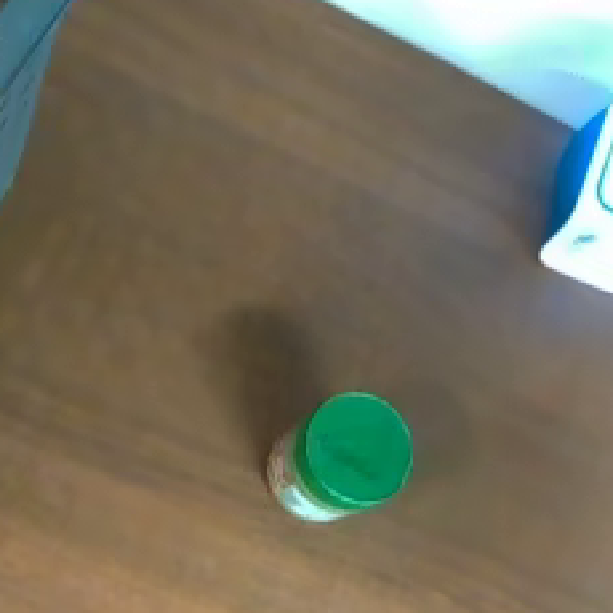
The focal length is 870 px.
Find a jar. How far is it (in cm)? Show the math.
Pixel: (339, 462)
Opposite edges: (316, 412), (364, 507)
Apparent span = sqrt((364 - 316)^2 + (507 - 412)^2) = 106 px
Physical span: about 6.0 cm
Distance from the camera = focal length * physical span / apparent span = 870 * 6.0 / 106 = 49.2 cm
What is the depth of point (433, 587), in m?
0.58
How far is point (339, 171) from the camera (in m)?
0.66
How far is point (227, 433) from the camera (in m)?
0.58
